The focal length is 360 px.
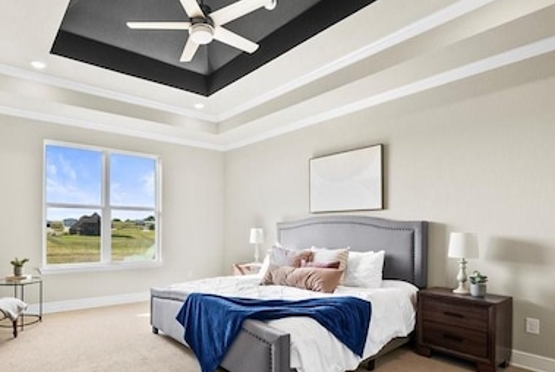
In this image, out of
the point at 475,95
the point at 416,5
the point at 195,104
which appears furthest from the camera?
the point at 195,104

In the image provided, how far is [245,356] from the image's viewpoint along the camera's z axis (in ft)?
7.99

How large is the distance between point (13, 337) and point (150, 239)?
2.50 metres

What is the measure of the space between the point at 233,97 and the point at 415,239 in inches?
110

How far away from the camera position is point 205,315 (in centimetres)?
283

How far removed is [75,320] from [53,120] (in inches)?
104

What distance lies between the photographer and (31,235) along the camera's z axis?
4.12 meters

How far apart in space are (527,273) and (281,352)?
2.39m

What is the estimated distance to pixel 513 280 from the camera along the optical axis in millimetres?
3498

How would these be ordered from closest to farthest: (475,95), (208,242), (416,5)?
(416,5)
(475,95)
(208,242)

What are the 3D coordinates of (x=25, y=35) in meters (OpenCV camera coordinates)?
(-2.30, -1.36, 3.07)

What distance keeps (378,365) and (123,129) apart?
4408mm

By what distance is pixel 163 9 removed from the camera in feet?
11.7

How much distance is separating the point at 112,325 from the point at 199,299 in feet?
5.29

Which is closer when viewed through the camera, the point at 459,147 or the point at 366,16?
the point at 366,16

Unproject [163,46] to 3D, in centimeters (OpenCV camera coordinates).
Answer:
(-133, -155, 410)

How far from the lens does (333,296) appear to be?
123 inches

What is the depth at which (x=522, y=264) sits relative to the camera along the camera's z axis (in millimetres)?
3473

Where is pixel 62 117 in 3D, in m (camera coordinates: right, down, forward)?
(-2.91, -0.91, 4.50)

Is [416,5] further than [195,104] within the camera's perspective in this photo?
No

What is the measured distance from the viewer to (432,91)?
4.16 meters

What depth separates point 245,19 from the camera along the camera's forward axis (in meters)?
3.83

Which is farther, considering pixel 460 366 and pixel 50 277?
pixel 50 277
